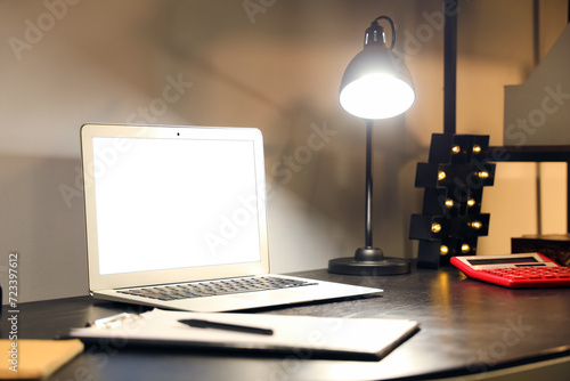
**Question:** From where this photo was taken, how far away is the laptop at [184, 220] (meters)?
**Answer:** About 1.291 m.

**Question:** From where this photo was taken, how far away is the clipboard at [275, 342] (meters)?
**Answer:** About 0.945 m.

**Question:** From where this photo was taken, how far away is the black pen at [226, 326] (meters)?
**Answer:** About 0.983 m.

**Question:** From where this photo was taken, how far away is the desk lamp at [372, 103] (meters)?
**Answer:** About 1.492 m.

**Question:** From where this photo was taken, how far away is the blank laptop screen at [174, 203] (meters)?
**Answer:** About 1.288 m.

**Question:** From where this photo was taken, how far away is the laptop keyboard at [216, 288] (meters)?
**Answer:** About 1.232 m.

